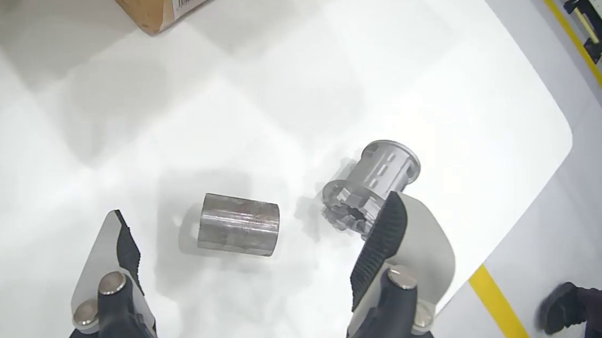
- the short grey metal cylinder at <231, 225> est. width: 5.0 cm.
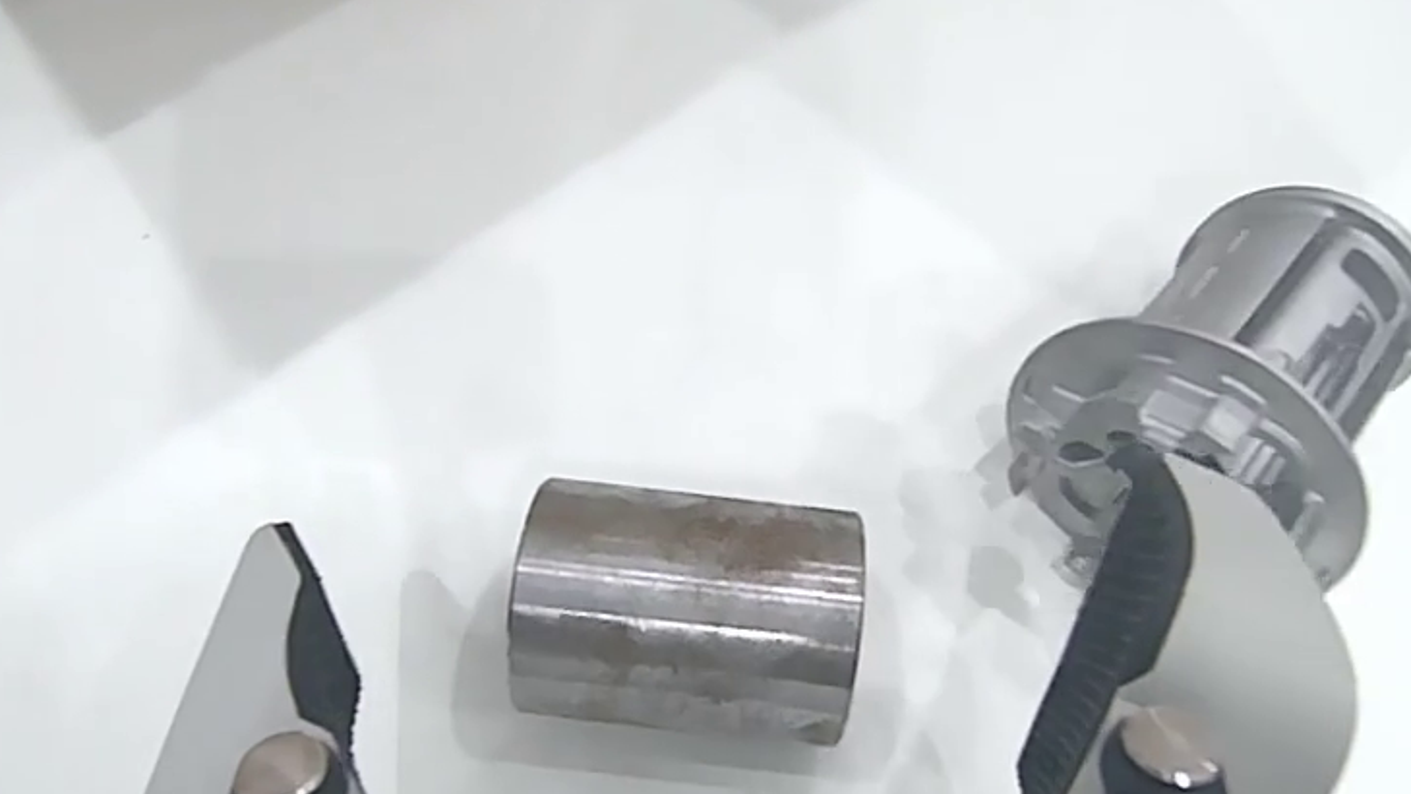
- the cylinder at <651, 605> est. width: 3.4 cm.
